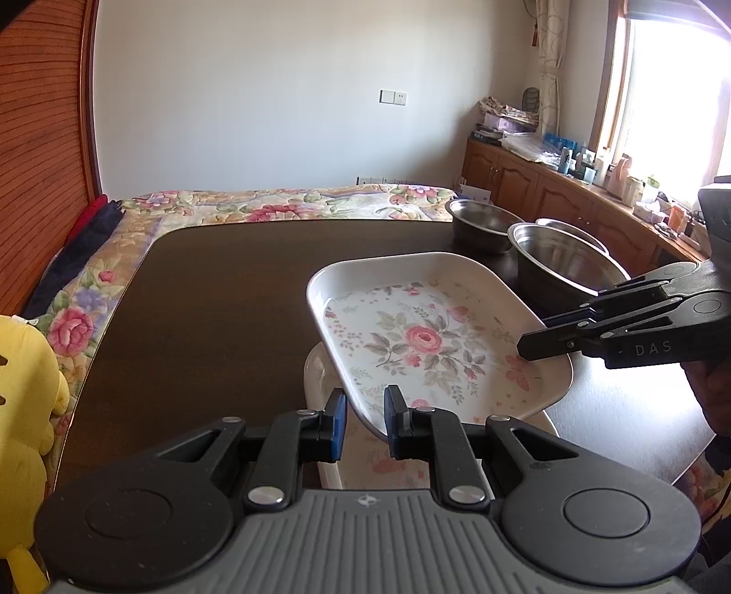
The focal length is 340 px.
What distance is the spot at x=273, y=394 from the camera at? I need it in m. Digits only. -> 0.226
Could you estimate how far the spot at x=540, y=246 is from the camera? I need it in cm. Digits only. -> 40.8
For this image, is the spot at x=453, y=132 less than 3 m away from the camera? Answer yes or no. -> yes
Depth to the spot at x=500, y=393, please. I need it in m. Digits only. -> 0.184
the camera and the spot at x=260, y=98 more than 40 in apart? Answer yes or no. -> yes
